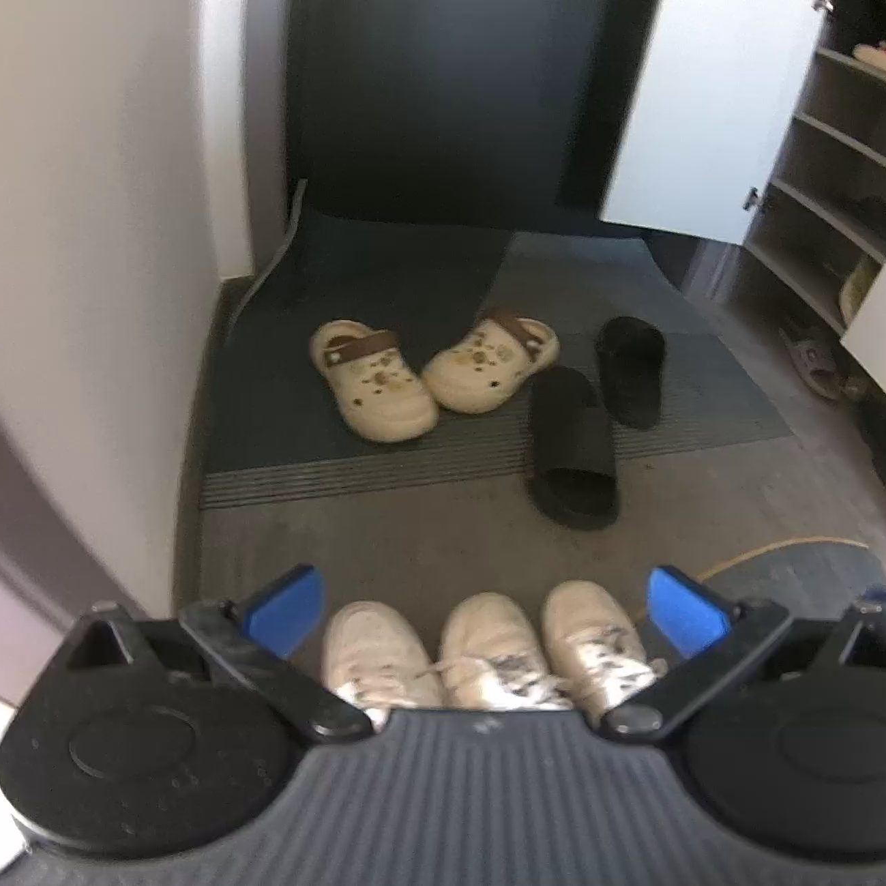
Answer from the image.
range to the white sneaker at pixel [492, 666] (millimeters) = 451
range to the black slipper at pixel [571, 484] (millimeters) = 661
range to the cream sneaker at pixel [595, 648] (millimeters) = 472
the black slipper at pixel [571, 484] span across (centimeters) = 10.9
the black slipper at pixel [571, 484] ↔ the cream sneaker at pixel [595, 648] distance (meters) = 0.243
